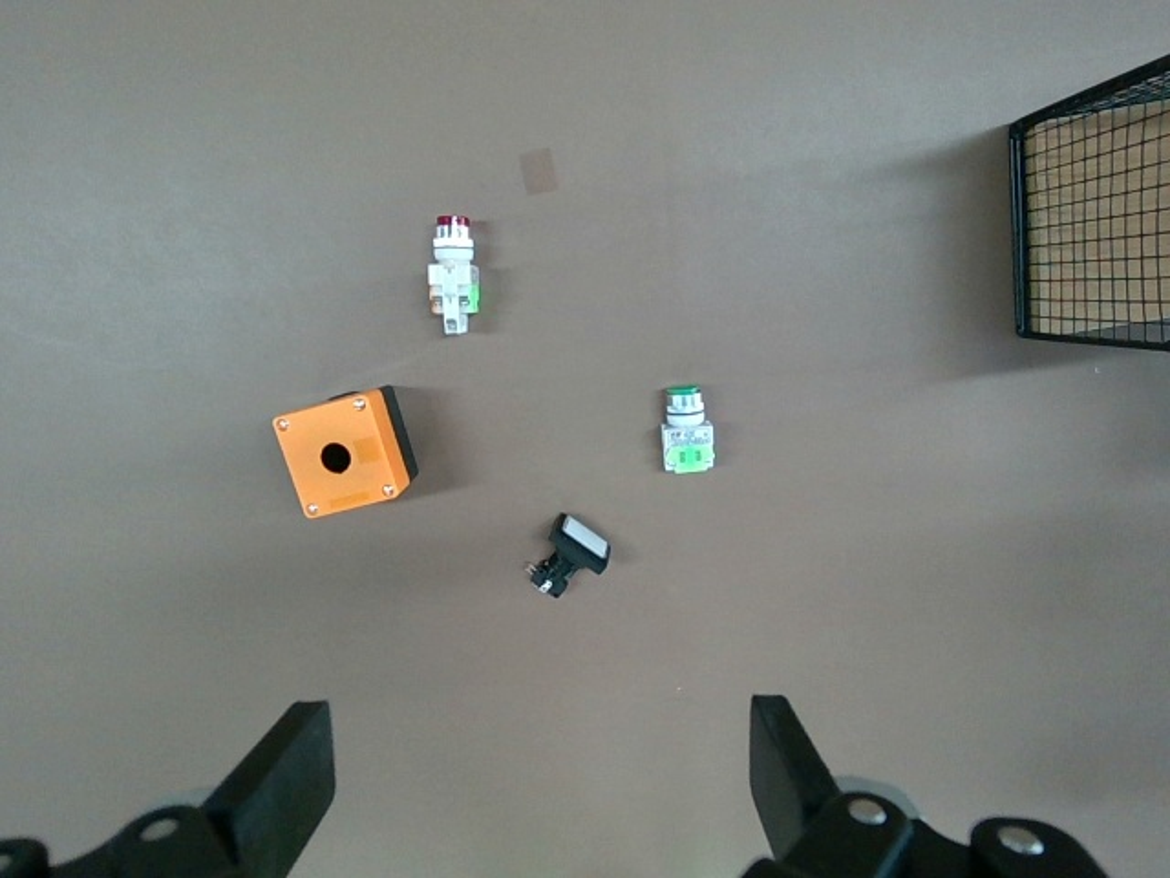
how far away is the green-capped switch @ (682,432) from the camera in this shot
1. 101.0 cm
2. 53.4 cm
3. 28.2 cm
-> 2
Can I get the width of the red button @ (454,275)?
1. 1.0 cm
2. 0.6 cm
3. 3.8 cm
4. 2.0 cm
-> 3
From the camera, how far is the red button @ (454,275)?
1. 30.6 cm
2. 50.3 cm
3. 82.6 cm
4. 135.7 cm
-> 2
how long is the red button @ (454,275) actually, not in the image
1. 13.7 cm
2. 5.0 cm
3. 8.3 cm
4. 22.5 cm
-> 3
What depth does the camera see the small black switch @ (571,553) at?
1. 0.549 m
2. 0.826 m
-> 1
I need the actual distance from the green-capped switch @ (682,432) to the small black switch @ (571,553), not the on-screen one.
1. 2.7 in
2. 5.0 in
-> 2
